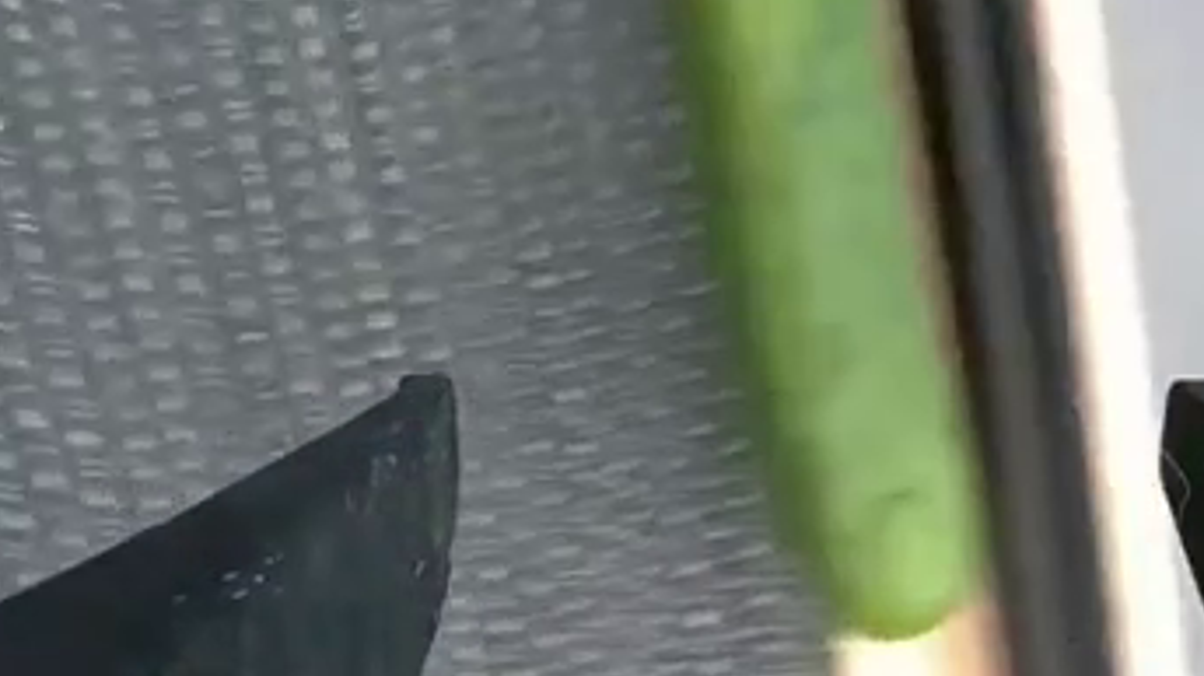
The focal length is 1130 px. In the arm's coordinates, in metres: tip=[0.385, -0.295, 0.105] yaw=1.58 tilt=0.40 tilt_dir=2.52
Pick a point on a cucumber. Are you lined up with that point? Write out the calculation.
Cucumber: pixel (789, 43)
Spot straight below the gripper: (639, 303)
Error right in the picture ≈ 0.018 m
Error up in the picture ≈ 0.046 m
Picture right, in the arm's axes = (cos(yaw), sin(yaw)) = (cos(1.58), sin(1.58)) = (-0.009, 1.000)
Picture up, in the arm's axes = (-sin(yaw), cos(yaw)) = (-1.000, -0.009)
Move = error right × picture right + error up × picture up = 0.018 × (-0.009, 1.000) + 0.046 × (-1.000, -0.009) = (-0.046, 0.018) m
New position = tip + move = (0.385, -0.295) + (-0.046, 0.018) = (0.339, -0.277) m
Length of the move = √((-0.046)² + 0.018²) = 0.049 m
Lined up (within 0.02 m)? 0.049 ≥ 0.02, so no
